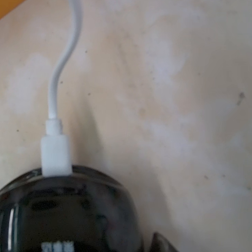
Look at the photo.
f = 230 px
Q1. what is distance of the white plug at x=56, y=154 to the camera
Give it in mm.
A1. That's 79 mm.

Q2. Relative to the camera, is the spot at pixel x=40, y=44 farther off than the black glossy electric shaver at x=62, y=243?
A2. yes

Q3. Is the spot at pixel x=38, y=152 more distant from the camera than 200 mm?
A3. no

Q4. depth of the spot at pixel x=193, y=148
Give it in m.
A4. Around 0.108 m.

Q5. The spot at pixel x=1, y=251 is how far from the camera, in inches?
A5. 2.6 in from the camera.

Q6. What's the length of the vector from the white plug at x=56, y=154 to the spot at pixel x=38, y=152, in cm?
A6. approx 1.7 cm

